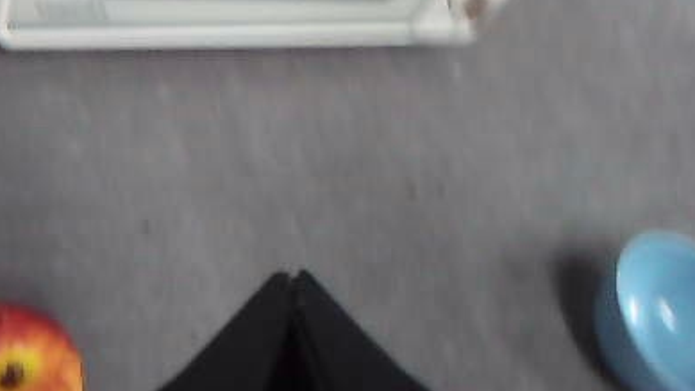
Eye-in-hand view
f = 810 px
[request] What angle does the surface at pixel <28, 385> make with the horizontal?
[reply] About 11 deg
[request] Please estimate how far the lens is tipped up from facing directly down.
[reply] About 40 deg
